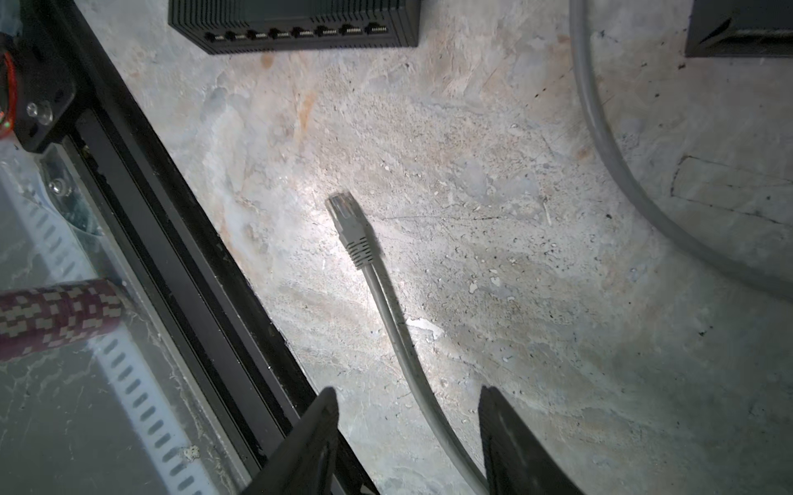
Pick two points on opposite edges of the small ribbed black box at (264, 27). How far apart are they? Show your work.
Physical size ≈ 14.0 cm
Edge pixels: (172, 27), (418, 27)
Apparent size = 418 − 172 = 246 px
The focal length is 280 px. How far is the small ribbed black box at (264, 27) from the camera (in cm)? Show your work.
Depth = focal length × physical size / apparent size = 280 × 14.0 / 246 = 15.9 cm
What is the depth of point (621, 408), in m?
0.143
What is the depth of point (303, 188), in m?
0.174
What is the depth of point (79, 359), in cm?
21.7
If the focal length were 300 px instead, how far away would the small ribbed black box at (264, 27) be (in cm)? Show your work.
Depth = focal length × physical size / apparent size = 300 × 14.0 / 246 = 17.1 cm
